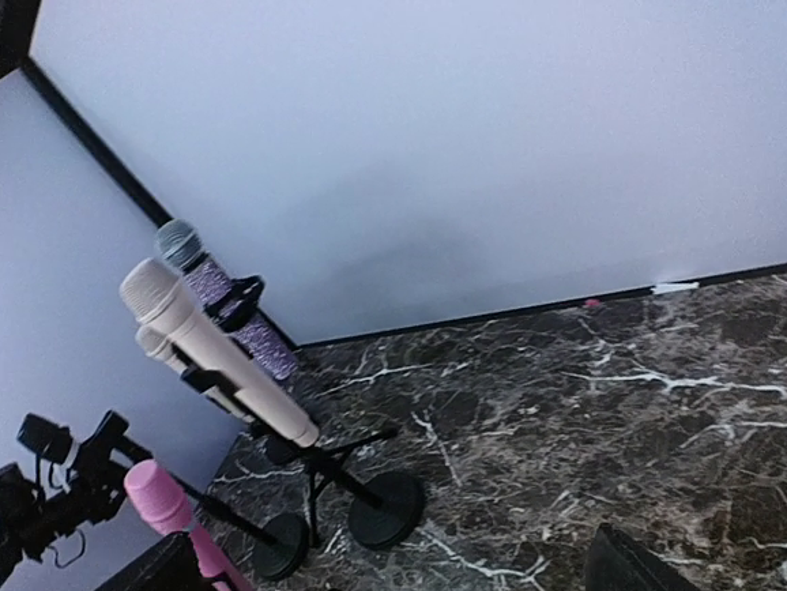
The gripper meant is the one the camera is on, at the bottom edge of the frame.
**Question:** In image terms, is the pink microphone at (158, 500) left of the end effector? True or false?
**Answer:** True

**Question:** In the approach direction, what's the distance between the fingertips and the pink microphone at (158, 500)?
**Answer:** 17.7 cm along the approach axis.

